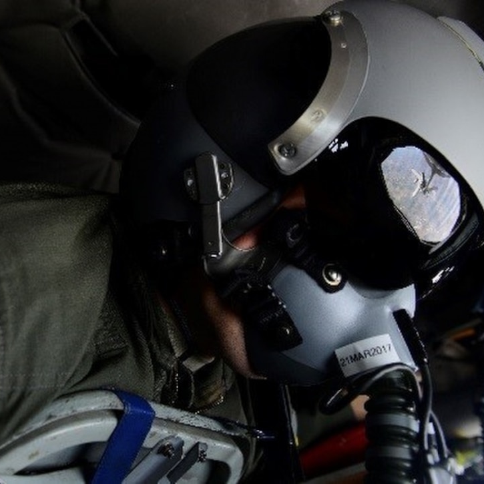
Measured from the camera, the date label on mask is 71.0 cm away.
The gray oxygen mask shell appears at a camera distance of 71.4 cm.
The distance separating the mask bayonet clip seen at 209,198 and the oxygen mask hose seen at 392,429 is roughly 20.0 cm.
The range from the camera to the spot at 244,137 is 70.4 cm.
The camera sees the mask bayonet clip seen at 209,198 at a depth of 70.0 cm.
In camera coordinates, the oxygen mask hose seen at 392,429 has a depth of 69.4 cm.
From the viewpoint of this photo, the tinted visor is 68.0 cm away.
